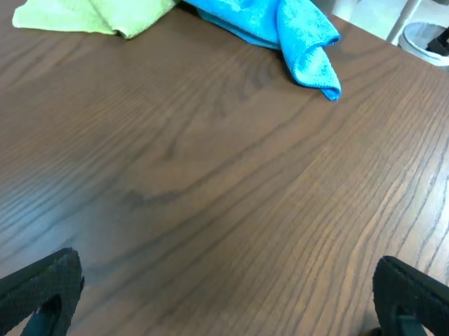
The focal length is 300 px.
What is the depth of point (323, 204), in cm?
26.5
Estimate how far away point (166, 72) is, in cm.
34.2
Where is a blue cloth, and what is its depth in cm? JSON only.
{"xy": [283, 24], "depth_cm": 34.6}
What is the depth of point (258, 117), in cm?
31.6
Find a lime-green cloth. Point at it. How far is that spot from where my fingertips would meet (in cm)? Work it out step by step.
Where the fingertips would meet: at (225, 277), depth ≈ 9.5 cm
Lime-green cloth: at (108, 17), depth ≈ 35.7 cm
Forward = object depth − fingertip depth = 35.7 − 9.5 = 26.2 cm
Right of the fingertips ≈ -14.0 cm
Down from the fingertips ≈ -21.2 cm
Straight-line distance = √(forward² + right² + down²) = √(26.2² + (-14.0)² + (-21.2)²) = 36.5 cm
